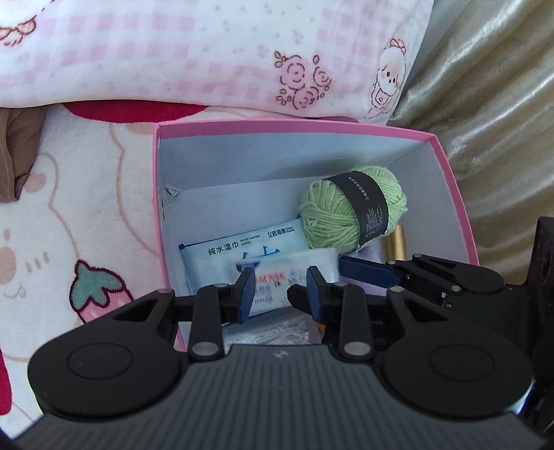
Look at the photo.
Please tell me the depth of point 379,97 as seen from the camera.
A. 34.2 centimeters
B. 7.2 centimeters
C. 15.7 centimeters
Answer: A
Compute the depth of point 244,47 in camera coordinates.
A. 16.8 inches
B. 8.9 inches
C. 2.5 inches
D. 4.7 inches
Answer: B
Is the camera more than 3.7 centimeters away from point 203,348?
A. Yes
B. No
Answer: A
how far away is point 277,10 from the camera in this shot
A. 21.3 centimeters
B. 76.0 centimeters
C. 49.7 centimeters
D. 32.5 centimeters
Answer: A
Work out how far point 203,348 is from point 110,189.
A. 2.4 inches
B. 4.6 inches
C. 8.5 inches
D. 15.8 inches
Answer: C
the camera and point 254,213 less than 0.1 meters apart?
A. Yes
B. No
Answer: B
